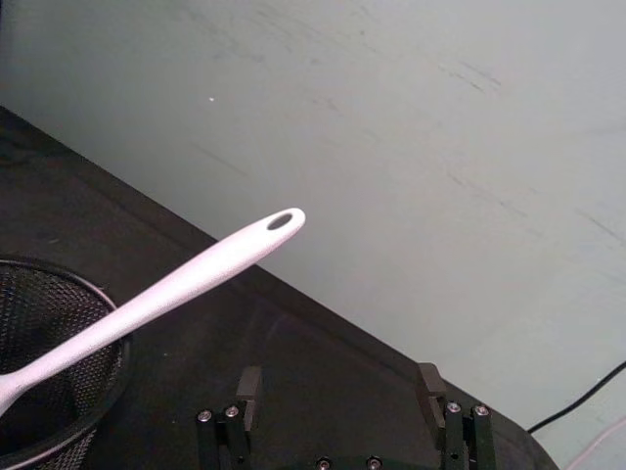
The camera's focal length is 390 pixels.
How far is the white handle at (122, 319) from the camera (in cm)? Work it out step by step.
Real size ≈ 13.0 cm
Endpoints: (19, 380), (304, 213)
Size in pixels = √((304 − 19)² + (380 − 213)²) = 330 px
Depth = focal length × real size / size in pixels = 390 × 13.0 / 330 = 15.4 cm
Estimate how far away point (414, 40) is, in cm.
56.1
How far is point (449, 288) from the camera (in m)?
0.70
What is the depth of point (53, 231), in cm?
31.2
